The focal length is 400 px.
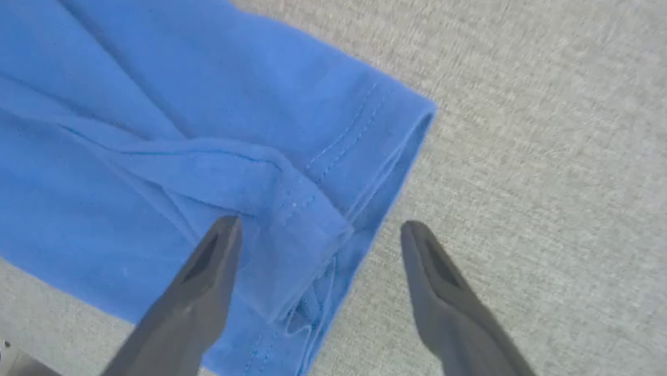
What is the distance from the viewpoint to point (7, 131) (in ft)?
0.461

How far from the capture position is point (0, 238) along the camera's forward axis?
15.0cm

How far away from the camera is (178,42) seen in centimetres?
13.2

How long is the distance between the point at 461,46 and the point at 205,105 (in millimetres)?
84

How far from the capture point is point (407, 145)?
0.127 m

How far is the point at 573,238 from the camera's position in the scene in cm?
13.2

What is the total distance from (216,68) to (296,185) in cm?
4.9

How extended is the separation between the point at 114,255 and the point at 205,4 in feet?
0.310

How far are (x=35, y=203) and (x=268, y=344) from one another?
4.06 inches

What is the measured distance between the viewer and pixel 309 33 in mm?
133

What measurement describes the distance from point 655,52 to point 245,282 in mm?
144

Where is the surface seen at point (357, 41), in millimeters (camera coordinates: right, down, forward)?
(8, -47, 132)

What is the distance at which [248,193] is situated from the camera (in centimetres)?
12.4

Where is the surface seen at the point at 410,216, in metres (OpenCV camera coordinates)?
(0.025, 0.009, 0.135)

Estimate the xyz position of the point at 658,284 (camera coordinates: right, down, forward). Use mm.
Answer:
(102, 30, 131)

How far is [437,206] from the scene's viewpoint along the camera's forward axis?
13.4 centimetres

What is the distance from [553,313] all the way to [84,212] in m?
0.166

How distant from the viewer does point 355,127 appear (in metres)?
0.122
